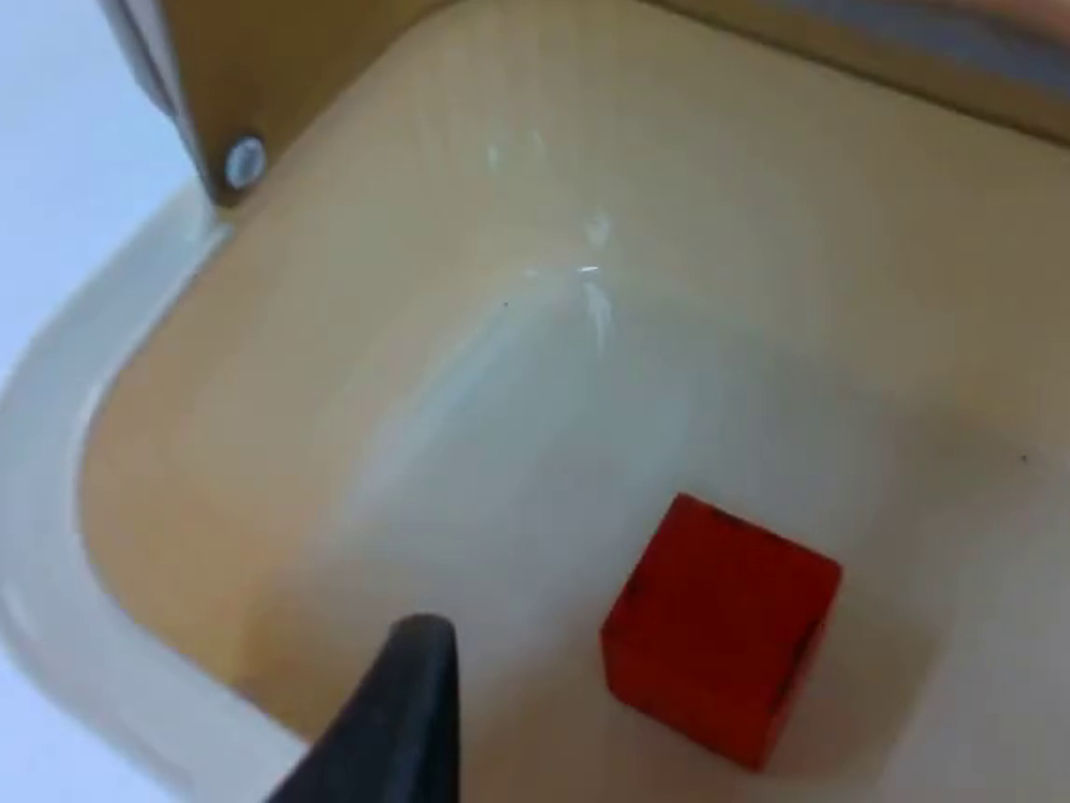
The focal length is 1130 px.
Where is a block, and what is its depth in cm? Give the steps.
Position in the image: (723, 624)
Edge pixels: (623, 589), (803, 670)
Span in pixels = √((803 - 623)² + (670 - 589)²) = 197 px
Physical span ≈ 4.9 cm
Depth = focal length · physical span / span in pixels = 1130 · 4.9 / 197 = 28.1 cm
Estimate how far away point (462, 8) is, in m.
0.34
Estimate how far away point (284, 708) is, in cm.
34.8
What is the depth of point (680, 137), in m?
0.36
